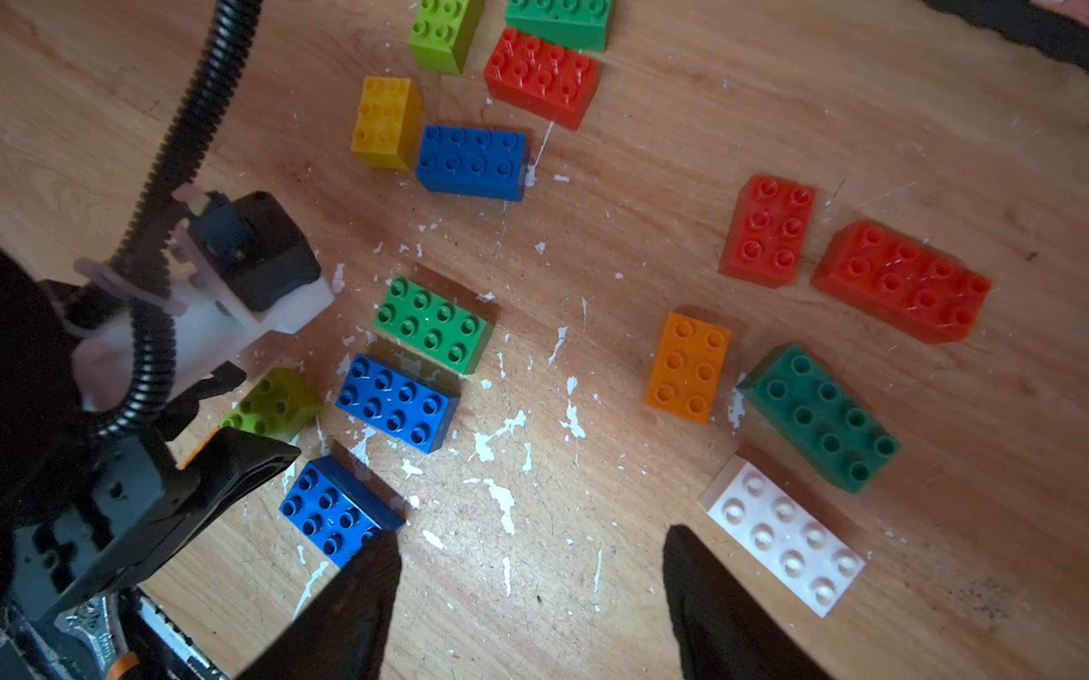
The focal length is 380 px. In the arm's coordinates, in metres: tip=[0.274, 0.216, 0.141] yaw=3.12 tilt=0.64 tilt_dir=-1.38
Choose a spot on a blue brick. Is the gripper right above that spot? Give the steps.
Blue brick: pixel (337, 510)
Where the gripper would land: (570, 464)
Gap right in the image: about -0.132 m
Gap up in the image: about -0.025 m
Image right, in the arm's axes = (cos(yaw), sin(yaw)) = (cos(3.12), sin(3.12)) = (-1.000, 0.022)
Image up, in the arm's axes = (-sin(yaw), cos(yaw)) = (-0.022, -1.000)
Move = gap right * image right + gap up * image up = -0.132 * (-1.000, 0.022) + (-0.025) * (-0.022, -1.000) = (0.133, 0.022) m
Target = tip + move = (0.274, 0.216) + (0.133, 0.022) = (0.407, 0.238) m
Length of the move = sqrt(0.133^2 + 0.022^2) = 0.135 m
Lined up (within 0.02 m)? 0.135 >= 0.02, so no
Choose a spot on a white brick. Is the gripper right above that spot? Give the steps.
White brick: pixel (781, 532)
Where the gripper would land: (570, 464)
Gap right in the image: about 0.101 m
Gap up in the image: about -0.024 m
Image right, in the arm's axes = (cos(yaw), sin(yaw)) = (cos(3.12), sin(3.12)) = (-1.000, 0.022)
Image up, in the arm's axes = (-sin(yaw), cos(yaw)) = (-0.022, -1.000)
Move = gap right * image right + gap up * image up = 0.101 * (-1.000, 0.022) + (-0.024) * (-0.022, -1.000) = (-0.100, 0.026) m
Target = tip + move = (0.274, 0.216) + (-0.100, 0.026) = (0.174, 0.242) m
Length of the move = sqrt((-0.100)^2 + 0.026^2) = 0.103 m
Lined up (within 0.02 m)? 0.103 >= 0.02, so no
